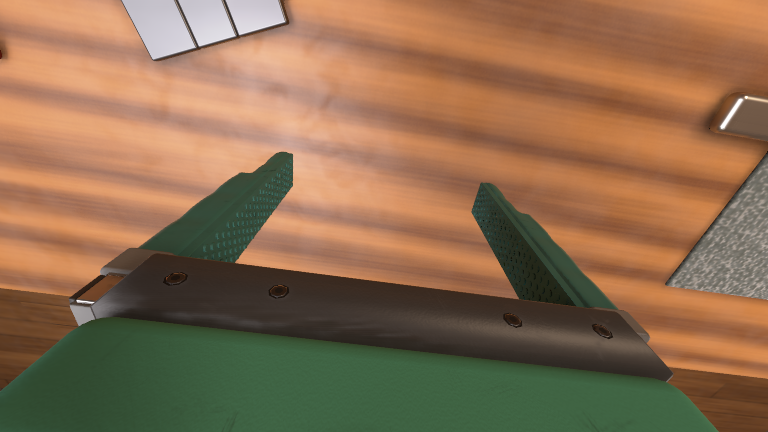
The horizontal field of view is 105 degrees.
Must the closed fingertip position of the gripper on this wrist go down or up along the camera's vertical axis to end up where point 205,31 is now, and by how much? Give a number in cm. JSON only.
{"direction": "up", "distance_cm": 11.8}

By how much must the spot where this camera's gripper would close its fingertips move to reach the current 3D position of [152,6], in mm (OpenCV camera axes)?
(-172, -132, 10)

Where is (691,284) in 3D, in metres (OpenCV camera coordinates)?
(0.351, 0.078, 0.338)

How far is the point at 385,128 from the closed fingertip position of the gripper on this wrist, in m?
0.080

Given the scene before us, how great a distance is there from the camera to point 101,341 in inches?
2.08

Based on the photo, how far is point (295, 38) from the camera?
0.763 feet

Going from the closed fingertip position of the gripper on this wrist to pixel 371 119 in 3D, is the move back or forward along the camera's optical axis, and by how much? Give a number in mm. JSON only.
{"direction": "forward", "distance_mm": 54}

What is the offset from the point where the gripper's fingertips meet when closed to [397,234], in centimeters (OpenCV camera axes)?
(1.3, 4.2, 10.9)

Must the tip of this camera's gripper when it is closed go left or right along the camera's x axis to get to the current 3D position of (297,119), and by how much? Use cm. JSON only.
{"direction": "left", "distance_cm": 7.8}

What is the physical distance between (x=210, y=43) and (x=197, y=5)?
0.080ft

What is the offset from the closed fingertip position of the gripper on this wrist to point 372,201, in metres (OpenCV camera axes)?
(-0.013, 0.008, 0.091)

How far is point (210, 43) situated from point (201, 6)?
2.3 cm

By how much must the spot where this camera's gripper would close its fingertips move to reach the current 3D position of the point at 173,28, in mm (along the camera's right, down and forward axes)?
(-161, -119, 16)

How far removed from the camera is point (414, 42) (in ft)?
0.764

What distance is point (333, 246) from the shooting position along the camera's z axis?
1.063ft

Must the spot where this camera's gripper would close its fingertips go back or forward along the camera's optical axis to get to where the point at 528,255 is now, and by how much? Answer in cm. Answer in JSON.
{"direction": "back", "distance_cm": 7.4}

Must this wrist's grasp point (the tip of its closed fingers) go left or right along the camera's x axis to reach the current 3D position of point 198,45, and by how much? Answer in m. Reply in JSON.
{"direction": "left", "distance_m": 0.145}

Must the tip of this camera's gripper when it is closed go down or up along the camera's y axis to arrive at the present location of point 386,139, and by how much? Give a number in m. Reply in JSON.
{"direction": "up", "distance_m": 0.047}

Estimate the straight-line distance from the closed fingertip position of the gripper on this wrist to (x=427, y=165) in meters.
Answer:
0.087

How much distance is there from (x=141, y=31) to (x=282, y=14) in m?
0.110
